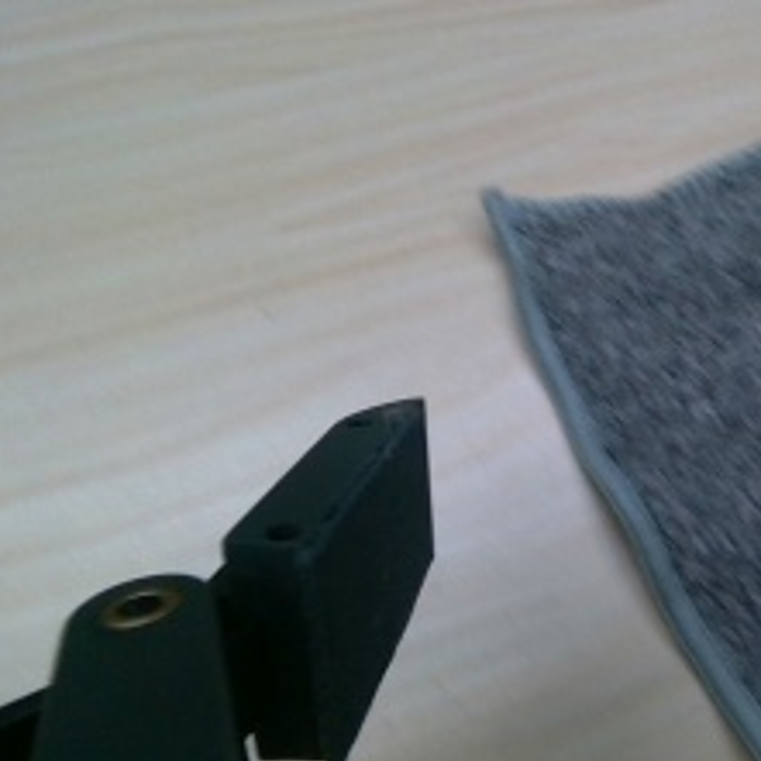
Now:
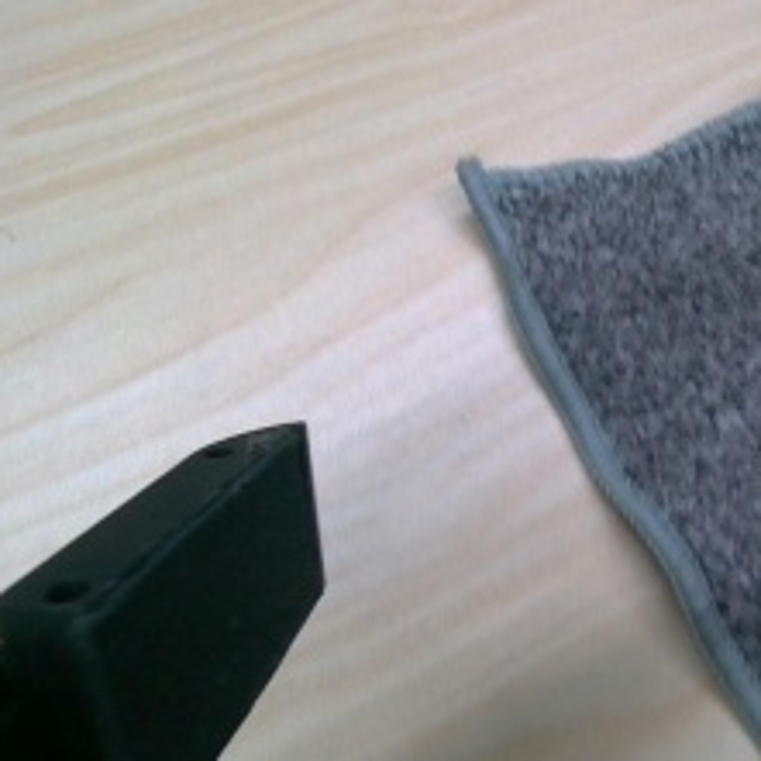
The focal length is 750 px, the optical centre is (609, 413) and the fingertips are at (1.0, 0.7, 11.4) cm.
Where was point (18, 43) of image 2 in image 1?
[292, 158]
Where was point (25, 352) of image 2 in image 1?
[273, 417]
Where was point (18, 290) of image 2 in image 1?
[271, 363]
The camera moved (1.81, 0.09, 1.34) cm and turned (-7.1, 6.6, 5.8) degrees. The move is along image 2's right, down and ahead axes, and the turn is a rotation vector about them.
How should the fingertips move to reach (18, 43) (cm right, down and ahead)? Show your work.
In image 1: (292, 158)
Lens distortion: small
With the camera's turn undone = (292, 158) rotated by (7.1, -6.6, -5.8) degrees = (132, 72)
Parallax in x = 132 - 18 = 114 px
Pixels from centre = 132 - 609 = -477 px
Depth = (focal length · move right - pixels from centre · move ahead) / parallax = (750 · 1.81 - (-477) · 1.34) / 114 = (1357.5 - (-639.18)) / 114 = 1996.68 / 114 = 17.5 cm
Right of the camera ≈ -13.9 cm
Down from the camera ≈ -8.8 cm
From the fingertips = (right, down, depth) - fingertips = (-13.9, -8.8, 17.5) - (1.0, 0.7, 11.4) = (-14.9, -9.5, 6.1) cm
If I closed now, would that point be between the fingertips? no
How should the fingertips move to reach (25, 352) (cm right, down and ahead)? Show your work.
In image 1: (273, 417)
Lens distortion: small
With the camera's turn undone = (273, 417) rotated by (7.1, -6.6, -5.8) degrees = (159, 362)
Parallax in x = 159 - 25 = 134 px
Pixels from centre = 159 - 609 = -450 px
Depth = (focal length · move right - pixels from centre · move ahead) / parallax = (750 · 1.81 - (-450) · 1.34) / 134 = (1357.5 - (-603)) / 134 = 1960.5 / 134 = 14.6 cm
Right of the camera = (x - centre x) · depth / focal length = (25 - 609) · 14.6 / 750 = -11.4 cm
Down from the camera = (y - centre y) · depth / focal length = (352 - 413) · 14.6 / 750 = -1.2 cm
From the fingertips = (right, down, depth) - fingertips = (-11.4, -1.2, 14.6) - (1.0, 0.7, 11.4) = (-12.4, -1.9, 3.2) cm
If I closed now, would that point be between the fingertips? no
